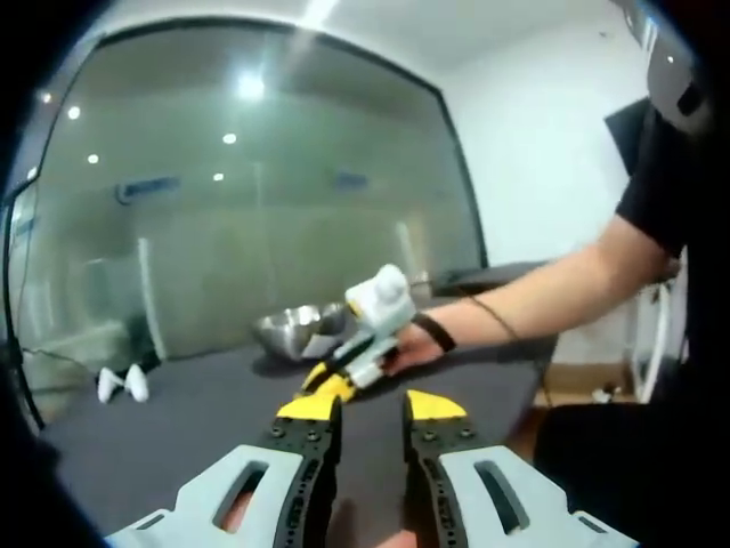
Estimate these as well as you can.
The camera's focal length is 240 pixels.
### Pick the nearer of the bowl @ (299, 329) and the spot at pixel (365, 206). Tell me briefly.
Going with the bowl @ (299, 329).

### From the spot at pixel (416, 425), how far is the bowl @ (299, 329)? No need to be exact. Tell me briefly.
Straight line: 33 centimetres.

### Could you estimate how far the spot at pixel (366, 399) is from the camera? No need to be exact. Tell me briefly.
28 centimetres, roughly.

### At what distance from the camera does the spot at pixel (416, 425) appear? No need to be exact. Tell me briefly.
Maybe 7 centimetres.

